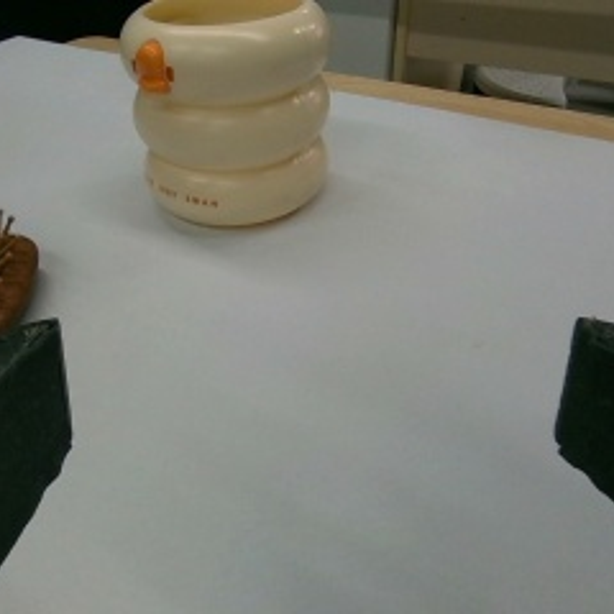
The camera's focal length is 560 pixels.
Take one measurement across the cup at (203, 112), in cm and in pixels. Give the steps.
Physical size: about 9.6 cm
Edge pixels: (134, 112), (326, 112)
Apparent size = 326 - 134 = 192 px
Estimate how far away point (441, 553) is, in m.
0.161
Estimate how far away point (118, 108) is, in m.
0.444
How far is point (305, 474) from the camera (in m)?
0.183
